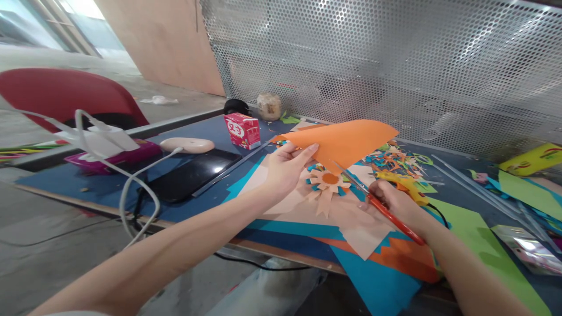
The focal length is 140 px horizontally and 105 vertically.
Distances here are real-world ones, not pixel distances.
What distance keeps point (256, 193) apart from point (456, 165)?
710 millimetres

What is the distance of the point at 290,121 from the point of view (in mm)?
607

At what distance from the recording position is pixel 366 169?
345 mm

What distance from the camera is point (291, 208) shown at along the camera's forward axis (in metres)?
0.26

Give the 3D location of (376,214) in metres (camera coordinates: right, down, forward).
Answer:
(0.128, 0.103, 0.163)

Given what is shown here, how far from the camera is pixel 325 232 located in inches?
8.74

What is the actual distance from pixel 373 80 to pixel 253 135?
142.0 centimetres

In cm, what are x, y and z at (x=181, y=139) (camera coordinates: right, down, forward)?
(-22.6, -5.9, 41.4)

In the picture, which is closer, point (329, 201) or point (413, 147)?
point (329, 201)

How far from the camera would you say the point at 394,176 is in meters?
0.30

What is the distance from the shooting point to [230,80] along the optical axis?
0.66m

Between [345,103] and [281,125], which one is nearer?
[281,125]

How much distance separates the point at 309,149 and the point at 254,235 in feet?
0.63

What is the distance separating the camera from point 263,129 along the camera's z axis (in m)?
0.54

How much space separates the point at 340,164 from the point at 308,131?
8.7cm

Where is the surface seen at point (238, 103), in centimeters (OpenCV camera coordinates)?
(-14.0, -25.3, 55.0)

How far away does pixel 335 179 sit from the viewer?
1.019 feet

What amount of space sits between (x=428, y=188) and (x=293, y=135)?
407 millimetres

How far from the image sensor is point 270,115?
0.58 meters

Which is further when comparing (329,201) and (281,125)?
(281,125)

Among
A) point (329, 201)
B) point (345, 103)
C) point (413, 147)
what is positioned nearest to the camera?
point (329, 201)

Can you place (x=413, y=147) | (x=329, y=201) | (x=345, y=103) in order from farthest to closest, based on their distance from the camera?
(x=345, y=103) → (x=413, y=147) → (x=329, y=201)

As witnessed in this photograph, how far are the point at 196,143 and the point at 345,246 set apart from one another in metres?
0.42
